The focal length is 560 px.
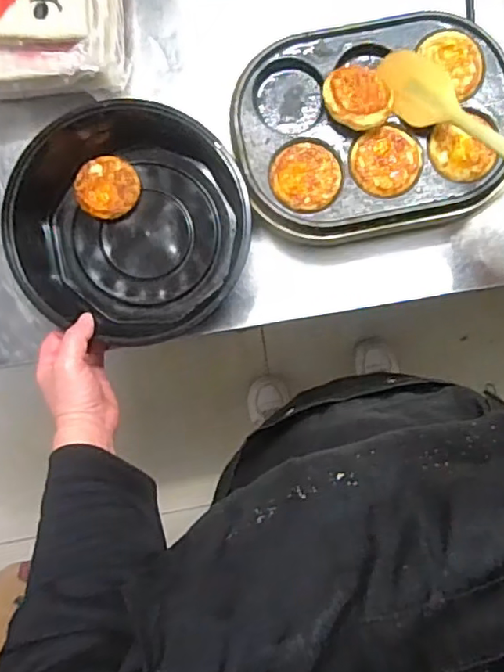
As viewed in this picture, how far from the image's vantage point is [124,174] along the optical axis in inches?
23.31

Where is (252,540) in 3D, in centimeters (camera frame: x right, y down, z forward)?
(0.2, 10.2, 28.5)

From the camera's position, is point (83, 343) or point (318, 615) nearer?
point (318, 615)

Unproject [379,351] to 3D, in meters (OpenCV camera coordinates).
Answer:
(0.306, 0.036, 1.294)

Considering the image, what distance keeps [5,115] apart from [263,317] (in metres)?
0.34

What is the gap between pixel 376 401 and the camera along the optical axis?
46.0cm

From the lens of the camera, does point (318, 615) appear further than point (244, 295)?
No

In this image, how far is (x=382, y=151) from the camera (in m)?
0.52

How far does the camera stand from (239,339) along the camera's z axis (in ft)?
4.60

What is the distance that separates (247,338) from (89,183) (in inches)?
33.19

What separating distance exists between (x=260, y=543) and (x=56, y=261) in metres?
0.42

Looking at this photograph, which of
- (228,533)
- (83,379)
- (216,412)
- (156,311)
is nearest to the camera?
(228,533)

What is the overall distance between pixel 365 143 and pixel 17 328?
0.40m

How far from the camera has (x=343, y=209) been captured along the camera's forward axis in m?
0.52

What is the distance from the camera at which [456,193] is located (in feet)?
1.69

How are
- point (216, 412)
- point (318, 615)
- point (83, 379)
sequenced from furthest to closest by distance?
point (216, 412) → point (83, 379) → point (318, 615)

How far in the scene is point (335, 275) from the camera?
63.6cm

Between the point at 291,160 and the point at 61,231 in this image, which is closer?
the point at 291,160

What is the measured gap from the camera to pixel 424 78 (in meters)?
0.49

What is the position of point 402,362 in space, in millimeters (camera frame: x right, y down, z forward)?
(378, 65, 1352)

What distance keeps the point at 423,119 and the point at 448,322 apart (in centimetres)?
89.6

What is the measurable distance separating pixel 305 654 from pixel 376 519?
0.257ft

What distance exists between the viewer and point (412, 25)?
1.696ft
